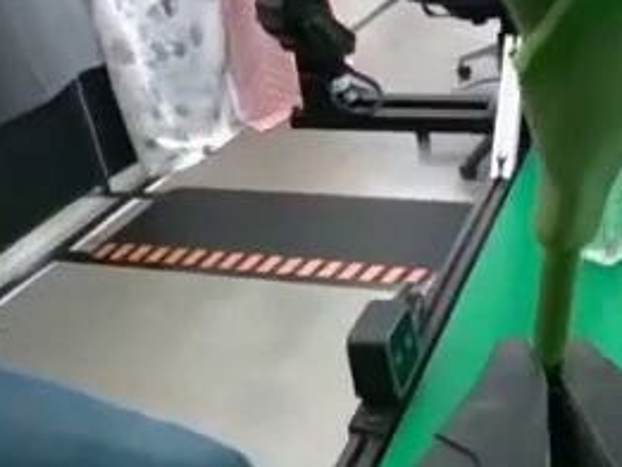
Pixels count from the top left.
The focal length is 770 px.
lens-to-green-leaved tulip stem at (556, 277) distance (metres) = 0.09
greater camera distance (the point at (184, 353), the point at (413, 175)) = point at (413, 175)
the point at (98, 215) depth (metres) = 2.81
distance camera to the point at (303, 306) (metres) = 2.07
the point at (115, 268) depth (metres) = 2.45
